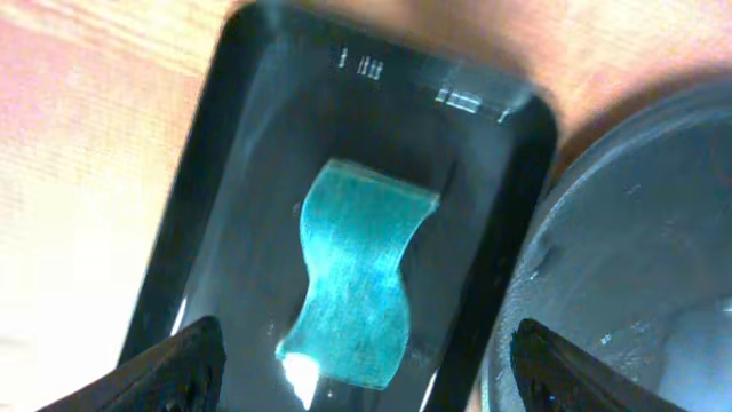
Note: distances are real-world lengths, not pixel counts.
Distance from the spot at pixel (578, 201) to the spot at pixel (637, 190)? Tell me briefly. roughly 1.6 in
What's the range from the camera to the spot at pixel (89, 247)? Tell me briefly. 9.1 in.
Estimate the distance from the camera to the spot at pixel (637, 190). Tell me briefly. It's 9.5 in away.
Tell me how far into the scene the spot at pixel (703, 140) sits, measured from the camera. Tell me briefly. I'd estimate 9.6 in.
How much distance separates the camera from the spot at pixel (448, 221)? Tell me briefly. Maybe 9.5 in.
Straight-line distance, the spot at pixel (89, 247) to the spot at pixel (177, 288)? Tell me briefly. approx 2.4 in
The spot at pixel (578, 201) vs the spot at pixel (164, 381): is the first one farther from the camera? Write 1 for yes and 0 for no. 1
